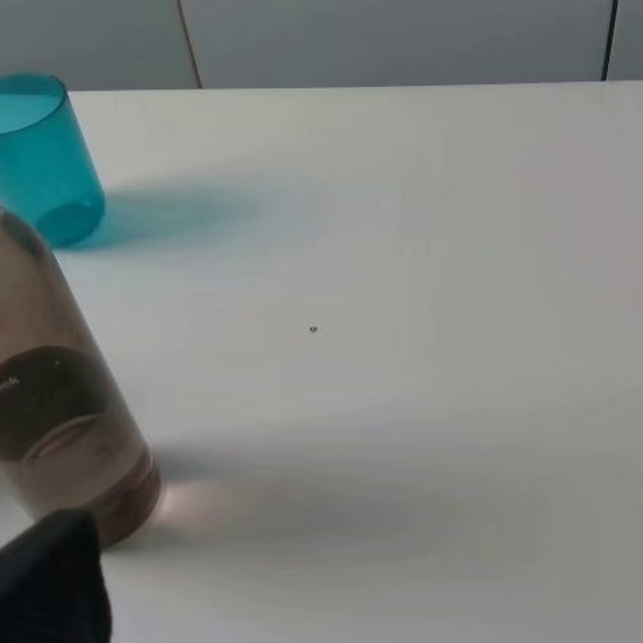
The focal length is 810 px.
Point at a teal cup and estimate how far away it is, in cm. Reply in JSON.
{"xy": [30, 153], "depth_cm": 49.4}
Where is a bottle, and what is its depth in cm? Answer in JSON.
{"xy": [40, 387], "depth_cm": 30.3}
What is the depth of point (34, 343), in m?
0.294
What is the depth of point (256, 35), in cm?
76.9
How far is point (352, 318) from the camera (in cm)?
48.4
